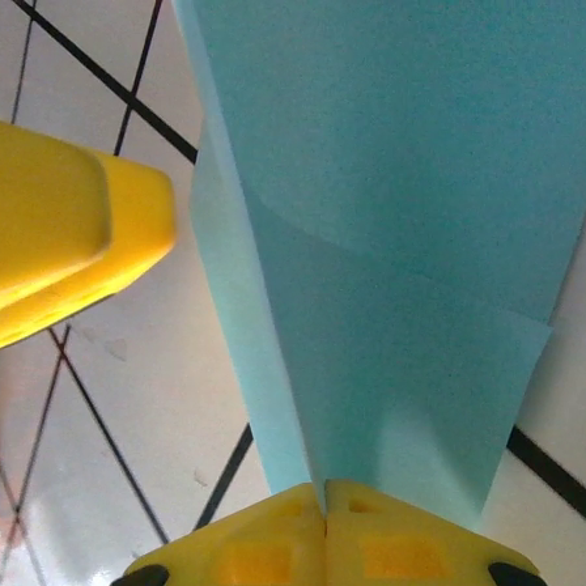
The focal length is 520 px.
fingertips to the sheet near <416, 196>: 0.059 m.
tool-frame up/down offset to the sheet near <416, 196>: 0.050 m up.
